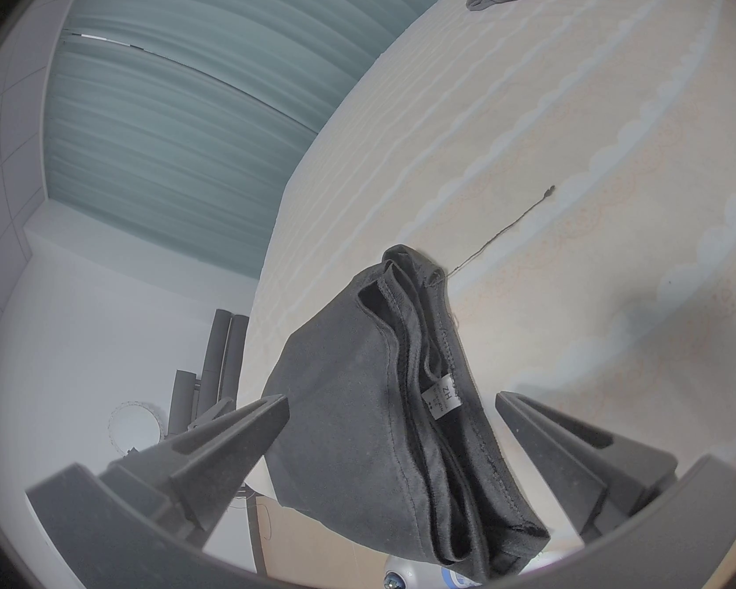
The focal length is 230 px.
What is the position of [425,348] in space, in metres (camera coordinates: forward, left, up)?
(0.130, -0.034, -0.032)

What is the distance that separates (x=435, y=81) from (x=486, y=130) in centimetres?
19.5

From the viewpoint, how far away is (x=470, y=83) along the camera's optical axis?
18.1cm

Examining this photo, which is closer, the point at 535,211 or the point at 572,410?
the point at 572,410

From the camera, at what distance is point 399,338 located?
143mm

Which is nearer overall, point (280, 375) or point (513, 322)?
point (513, 322)

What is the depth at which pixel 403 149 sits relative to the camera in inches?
9.80

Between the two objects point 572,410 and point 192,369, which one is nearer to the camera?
point 572,410

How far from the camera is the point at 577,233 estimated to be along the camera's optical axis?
0.279ft

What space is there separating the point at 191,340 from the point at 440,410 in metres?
2.330

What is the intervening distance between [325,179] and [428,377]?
503 millimetres

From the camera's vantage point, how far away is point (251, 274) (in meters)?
2.326

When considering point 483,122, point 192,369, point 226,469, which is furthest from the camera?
point 192,369

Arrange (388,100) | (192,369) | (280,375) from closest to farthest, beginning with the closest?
(280,375) < (388,100) < (192,369)

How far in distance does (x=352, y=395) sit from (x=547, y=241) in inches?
6.48

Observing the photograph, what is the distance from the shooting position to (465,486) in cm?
8.5

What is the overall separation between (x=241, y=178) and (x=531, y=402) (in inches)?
77.04

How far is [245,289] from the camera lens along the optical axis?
2224mm

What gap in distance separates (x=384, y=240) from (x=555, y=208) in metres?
0.154

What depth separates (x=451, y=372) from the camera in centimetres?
12.0

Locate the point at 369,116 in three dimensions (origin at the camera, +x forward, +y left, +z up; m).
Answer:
(0.422, 0.004, 0.389)

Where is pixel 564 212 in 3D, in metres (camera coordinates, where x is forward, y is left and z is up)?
(0.092, -0.105, 0.043)

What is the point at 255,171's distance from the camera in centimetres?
145.2
